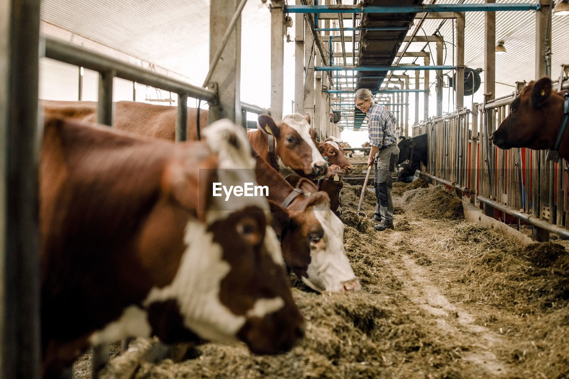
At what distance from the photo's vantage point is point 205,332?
123cm

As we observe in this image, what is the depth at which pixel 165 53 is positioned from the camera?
760 inches

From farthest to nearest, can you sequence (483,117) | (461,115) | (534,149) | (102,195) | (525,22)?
1. (525,22)
2. (461,115)
3. (483,117)
4. (534,149)
5. (102,195)

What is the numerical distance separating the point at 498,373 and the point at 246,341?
6.24ft

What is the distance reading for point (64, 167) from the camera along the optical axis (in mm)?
1136

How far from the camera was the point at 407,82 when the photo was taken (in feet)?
63.5

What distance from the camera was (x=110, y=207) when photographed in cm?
111

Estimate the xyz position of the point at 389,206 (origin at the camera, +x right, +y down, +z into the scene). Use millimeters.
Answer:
(1705, 282, 6898)

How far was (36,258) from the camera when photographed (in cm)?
99

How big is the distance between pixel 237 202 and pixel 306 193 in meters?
2.14

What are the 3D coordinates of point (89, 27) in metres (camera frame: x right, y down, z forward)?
(-6.65, -5.51, 14.42)

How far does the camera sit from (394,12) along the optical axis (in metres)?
5.89

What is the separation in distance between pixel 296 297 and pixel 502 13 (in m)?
16.8

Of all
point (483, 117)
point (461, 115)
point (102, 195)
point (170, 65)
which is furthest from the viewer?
point (170, 65)

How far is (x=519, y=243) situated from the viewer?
4906 mm

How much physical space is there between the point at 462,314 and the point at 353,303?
1.32 m

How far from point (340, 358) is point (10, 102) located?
5.85 feet

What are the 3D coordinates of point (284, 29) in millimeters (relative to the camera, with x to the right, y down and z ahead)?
(4, -2562, 6781)

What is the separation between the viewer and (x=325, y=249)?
2.97 meters

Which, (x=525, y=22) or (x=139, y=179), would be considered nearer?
(x=139, y=179)

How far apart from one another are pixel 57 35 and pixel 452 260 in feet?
43.9

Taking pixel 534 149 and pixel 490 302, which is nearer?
pixel 490 302

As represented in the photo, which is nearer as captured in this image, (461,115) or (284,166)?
(284,166)
